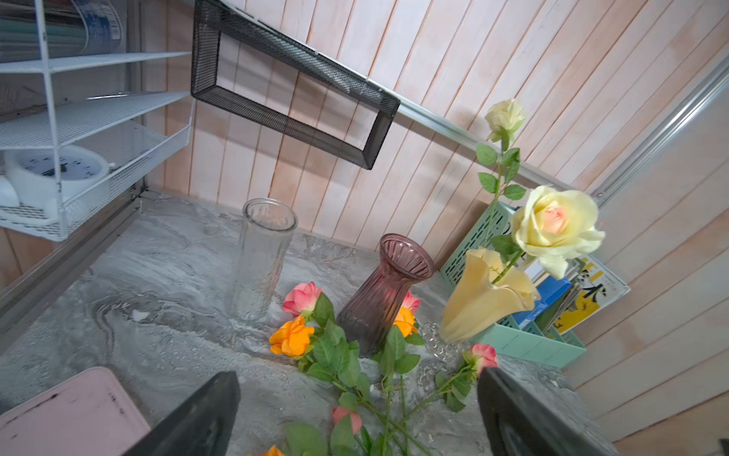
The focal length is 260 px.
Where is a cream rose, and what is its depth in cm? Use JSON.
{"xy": [553, 225], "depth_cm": 26.8}
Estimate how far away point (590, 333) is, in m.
0.705
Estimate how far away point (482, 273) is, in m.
0.452
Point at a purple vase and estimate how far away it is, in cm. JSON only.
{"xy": [365, 319], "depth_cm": 43.5}
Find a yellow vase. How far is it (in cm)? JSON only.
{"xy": [482, 301], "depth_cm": 45.9}
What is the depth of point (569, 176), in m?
0.743
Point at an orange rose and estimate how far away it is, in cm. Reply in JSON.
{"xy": [289, 341], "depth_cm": 40.1}
